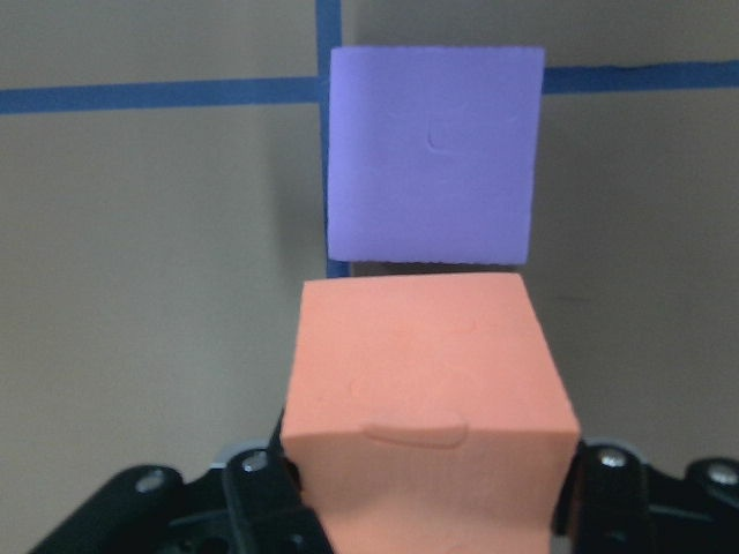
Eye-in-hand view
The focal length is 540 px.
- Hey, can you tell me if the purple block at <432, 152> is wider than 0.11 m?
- No.
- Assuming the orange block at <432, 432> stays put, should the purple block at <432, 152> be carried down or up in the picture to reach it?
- Down.
